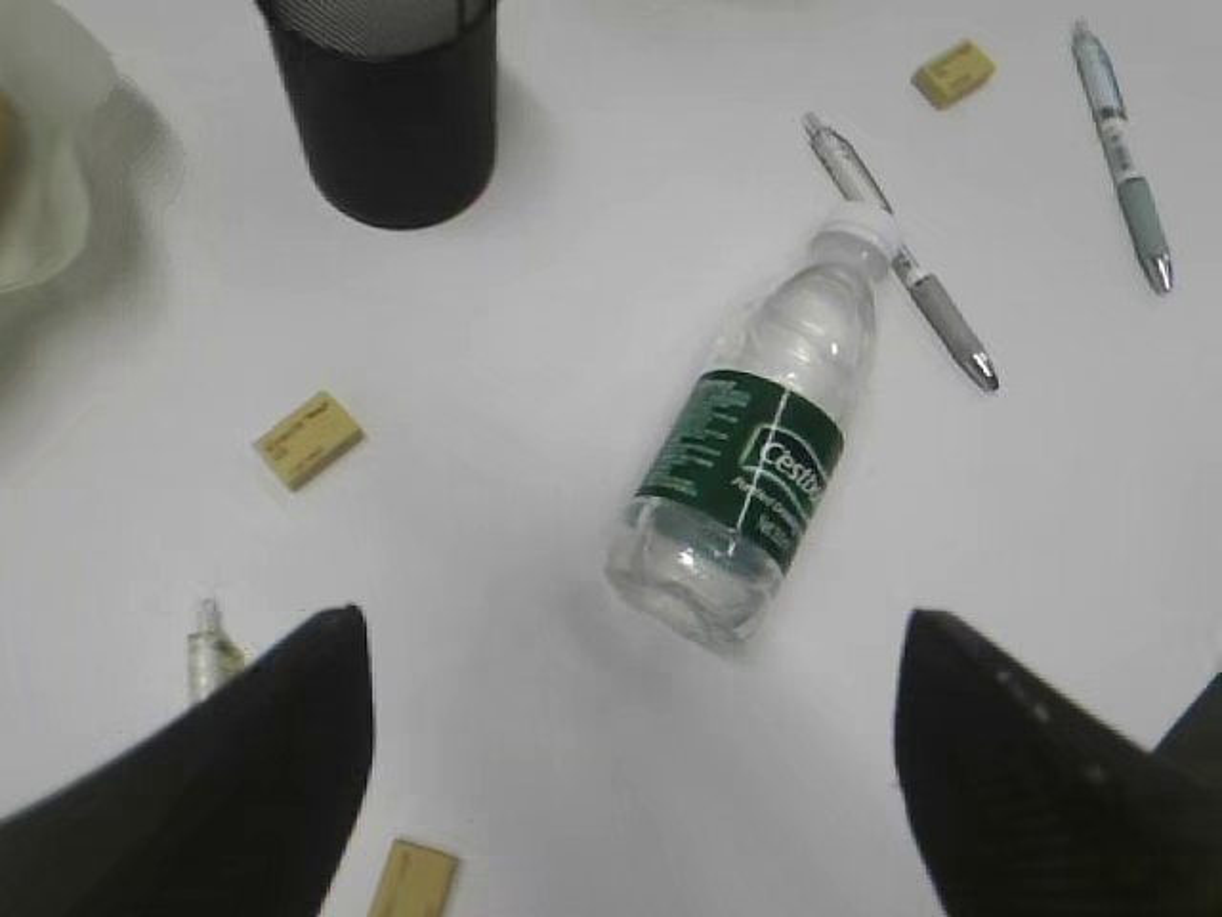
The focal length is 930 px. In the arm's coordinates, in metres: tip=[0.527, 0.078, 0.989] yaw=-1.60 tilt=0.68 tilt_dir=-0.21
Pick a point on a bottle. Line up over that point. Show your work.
Bottle: at (751, 459)
Where the gripper would land: (535, 705)
Error right in the picture ≈ 0.062 m
Error up in the picture ≈ 0.074 m
Picture right, in the arm's axes = (cos(yaw), sin(yaw)) = (cos(-1.60), sin(-1.60)) = (-0.029, -1.000)
Picture up, in the arm's axes = (-sin(yaw), cos(yaw)) = (1.000, -0.029)
Move = error right × picture right + error up × picture up = 0.062 × (-0.029, -1.000) + 0.074 × (1.000, -0.029) = (0.072, -0.064) m
Target = tip + move = (0.527, 0.078) + (0.072, -0.064) = (0.599, 0.014) m
Distance to move = √(0.072² + (-0.064)²) = 0.096 m
Lined up before the move (within 0.02 m)? 0.096 ≥ 0.02, so no
